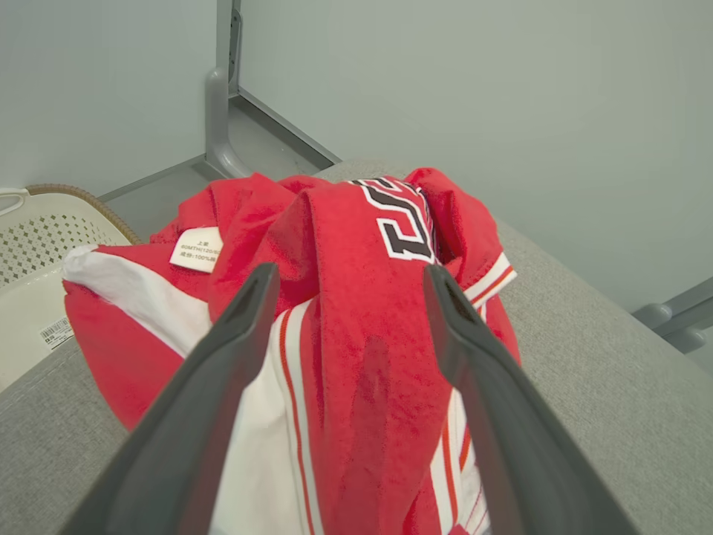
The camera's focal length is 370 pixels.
Q: Check whether the distance from the camera to point x=330, y=296 exceeds 61 mm.
A: yes
Q: Am I right that point x=64, y=85 is closer to the camera than point x=215, y=342, or not?
A: no
Q: Quick sanity check: point x=93, y=308 more than 75 mm out from the camera?
A: yes
Q: How far away from the viewer does point x=192, y=463 sit? (in mm)
A: 58 mm
Q: Find the depth of point x=389, y=114. (in mm)
A: 674 mm
